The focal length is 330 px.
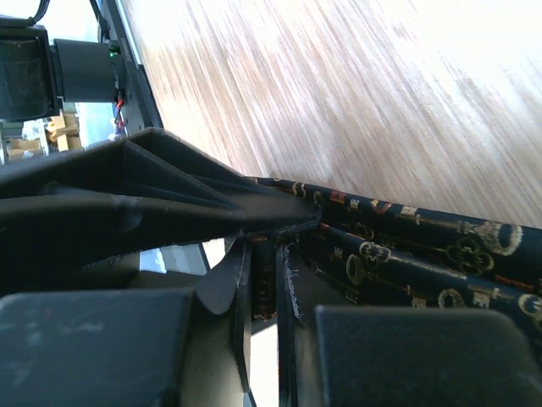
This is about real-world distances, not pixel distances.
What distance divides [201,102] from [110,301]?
214mm

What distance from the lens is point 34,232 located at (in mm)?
71

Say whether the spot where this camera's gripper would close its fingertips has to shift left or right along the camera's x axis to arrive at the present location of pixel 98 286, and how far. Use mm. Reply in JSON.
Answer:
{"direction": "left", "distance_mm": 66}

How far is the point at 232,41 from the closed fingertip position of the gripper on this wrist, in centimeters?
11.4

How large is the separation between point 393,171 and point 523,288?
0.160ft

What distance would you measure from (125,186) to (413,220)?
0.102m

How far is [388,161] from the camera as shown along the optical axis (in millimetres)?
113

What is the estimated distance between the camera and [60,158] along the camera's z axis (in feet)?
0.301

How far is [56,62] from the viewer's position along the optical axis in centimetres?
31.8

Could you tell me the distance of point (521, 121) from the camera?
8.0 centimetres

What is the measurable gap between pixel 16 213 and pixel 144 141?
2.85 inches

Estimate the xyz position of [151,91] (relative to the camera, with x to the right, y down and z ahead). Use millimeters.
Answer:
(-120, -110, 326)

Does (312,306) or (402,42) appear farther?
(402,42)

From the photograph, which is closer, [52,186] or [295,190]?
[52,186]

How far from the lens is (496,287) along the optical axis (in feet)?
0.283

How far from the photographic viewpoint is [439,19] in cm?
9.1

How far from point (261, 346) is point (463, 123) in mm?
178

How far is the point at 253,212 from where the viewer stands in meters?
0.121

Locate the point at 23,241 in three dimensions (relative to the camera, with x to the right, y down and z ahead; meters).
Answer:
(-0.052, 0.008, 0.069)

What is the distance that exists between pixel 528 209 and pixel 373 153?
0.049 metres

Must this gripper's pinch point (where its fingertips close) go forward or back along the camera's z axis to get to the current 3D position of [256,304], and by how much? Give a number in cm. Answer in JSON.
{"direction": "back", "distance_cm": 3.0}

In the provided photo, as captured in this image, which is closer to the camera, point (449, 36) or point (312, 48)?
point (449, 36)

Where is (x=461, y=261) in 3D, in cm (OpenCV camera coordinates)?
(5.6, 1.7, 9.7)

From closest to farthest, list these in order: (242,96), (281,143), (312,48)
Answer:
(312,48)
(281,143)
(242,96)

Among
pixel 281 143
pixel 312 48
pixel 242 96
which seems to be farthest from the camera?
pixel 242 96

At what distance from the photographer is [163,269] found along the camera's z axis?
1.148 feet

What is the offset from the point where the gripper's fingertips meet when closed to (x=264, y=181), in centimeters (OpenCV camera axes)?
(-0.1, -2.9, 2.2)
